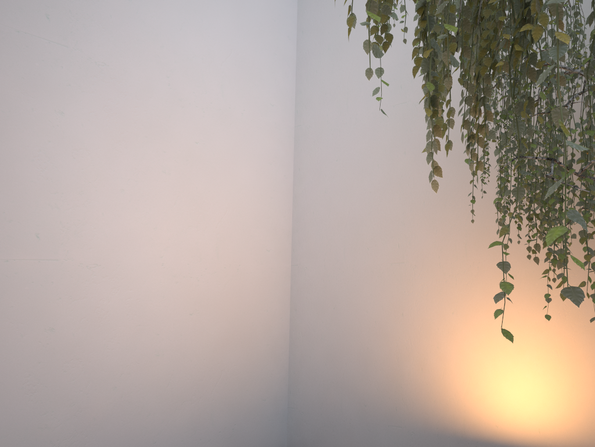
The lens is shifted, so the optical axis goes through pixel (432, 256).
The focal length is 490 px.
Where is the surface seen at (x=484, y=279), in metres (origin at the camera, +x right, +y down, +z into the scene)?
(0.25, 0.11, 2.40)

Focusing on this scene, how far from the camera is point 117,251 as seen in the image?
85.6 inches

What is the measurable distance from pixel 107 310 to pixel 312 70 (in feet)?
5.84

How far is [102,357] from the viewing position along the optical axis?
212cm

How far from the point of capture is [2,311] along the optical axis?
5.98ft

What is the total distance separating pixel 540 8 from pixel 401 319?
2.06m

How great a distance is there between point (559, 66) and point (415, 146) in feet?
4.18

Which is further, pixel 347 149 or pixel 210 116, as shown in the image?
pixel 347 149

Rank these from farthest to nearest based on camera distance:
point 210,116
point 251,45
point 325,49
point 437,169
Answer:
point 325,49 → point 251,45 → point 210,116 → point 437,169

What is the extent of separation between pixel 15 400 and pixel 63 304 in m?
0.38

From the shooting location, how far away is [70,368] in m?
2.01

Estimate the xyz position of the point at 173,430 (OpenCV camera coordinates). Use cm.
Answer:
(-126, 85, 239)

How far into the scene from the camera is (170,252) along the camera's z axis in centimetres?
239

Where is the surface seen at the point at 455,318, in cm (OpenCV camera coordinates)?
(11, 31, 247)

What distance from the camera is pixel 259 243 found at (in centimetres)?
285

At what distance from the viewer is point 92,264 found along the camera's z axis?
2.09 metres

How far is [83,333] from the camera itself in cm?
206

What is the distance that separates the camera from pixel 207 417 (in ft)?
8.37

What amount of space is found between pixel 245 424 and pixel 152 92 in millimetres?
1802

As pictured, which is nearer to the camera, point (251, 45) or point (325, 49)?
point (251, 45)

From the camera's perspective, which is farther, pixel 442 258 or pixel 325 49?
pixel 325 49

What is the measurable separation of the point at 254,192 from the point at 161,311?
83cm

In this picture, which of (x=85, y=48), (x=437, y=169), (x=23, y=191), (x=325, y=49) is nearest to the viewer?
(x=437, y=169)
